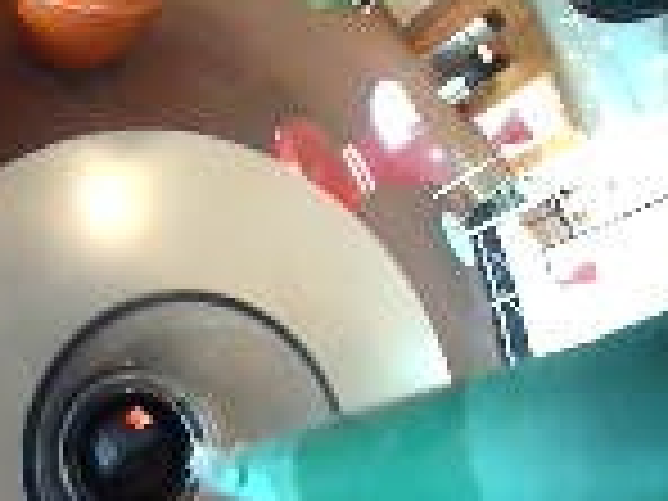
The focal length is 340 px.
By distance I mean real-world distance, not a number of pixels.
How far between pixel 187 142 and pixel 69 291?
0.282 metres

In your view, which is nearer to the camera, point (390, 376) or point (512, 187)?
point (390, 376)

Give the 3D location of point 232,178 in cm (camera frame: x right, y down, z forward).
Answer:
(-15.0, -11.3, 50.5)

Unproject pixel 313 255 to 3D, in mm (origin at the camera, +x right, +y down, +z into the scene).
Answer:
(-32, 6, 545)

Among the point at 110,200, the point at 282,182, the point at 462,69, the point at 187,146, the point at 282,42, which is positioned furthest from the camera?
the point at 462,69

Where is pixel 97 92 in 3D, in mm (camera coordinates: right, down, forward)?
(-1002, -759, 1266)

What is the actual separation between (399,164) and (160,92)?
46.34 inches

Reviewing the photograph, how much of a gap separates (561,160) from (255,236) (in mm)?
6371

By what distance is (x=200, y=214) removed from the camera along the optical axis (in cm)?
43.7

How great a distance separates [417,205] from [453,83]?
14.642 ft

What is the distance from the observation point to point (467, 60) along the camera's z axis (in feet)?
20.009

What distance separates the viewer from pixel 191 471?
20.8 centimetres

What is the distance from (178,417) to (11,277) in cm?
22.3

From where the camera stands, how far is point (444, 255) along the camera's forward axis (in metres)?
2.888

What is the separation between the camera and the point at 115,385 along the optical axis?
0.681 feet

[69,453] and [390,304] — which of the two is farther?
[390,304]

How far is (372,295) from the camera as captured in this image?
1.973 ft

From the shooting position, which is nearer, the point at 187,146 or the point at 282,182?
the point at 187,146

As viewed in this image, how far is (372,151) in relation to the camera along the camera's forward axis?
141.3 cm

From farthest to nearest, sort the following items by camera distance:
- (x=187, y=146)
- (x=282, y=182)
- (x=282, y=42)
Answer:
(x=282, y=42)
(x=282, y=182)
(x=187, y=146)

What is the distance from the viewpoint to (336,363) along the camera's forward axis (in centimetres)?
46.9

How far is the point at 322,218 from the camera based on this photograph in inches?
23.79

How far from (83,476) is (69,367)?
7.8 centimetres
